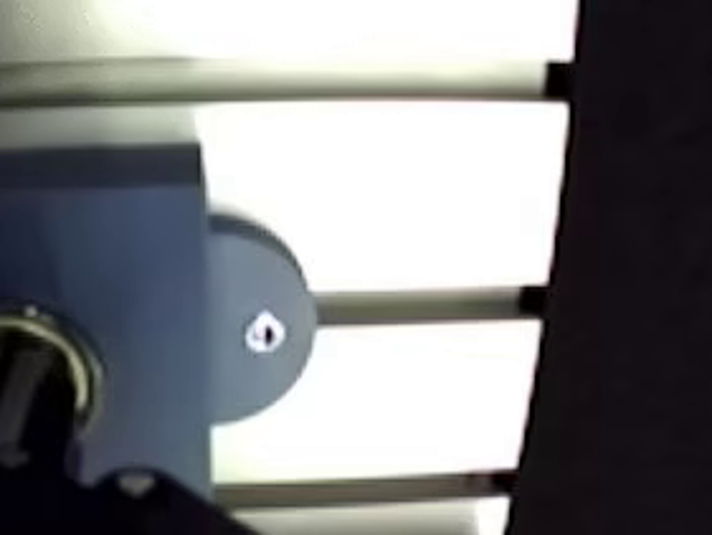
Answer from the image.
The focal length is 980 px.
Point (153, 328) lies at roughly 6.9in from the camera.
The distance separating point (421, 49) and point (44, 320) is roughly 3.5in.
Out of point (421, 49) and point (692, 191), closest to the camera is point (421, 49).
